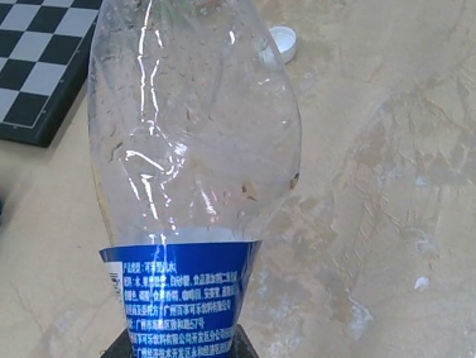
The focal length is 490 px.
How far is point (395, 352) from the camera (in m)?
0.303
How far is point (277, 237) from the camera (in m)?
0.354
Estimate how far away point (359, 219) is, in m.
0.345
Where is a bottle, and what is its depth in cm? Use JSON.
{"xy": [197, 128], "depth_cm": 10.4}
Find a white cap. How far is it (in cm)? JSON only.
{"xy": [289, 46], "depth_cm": 40.9}
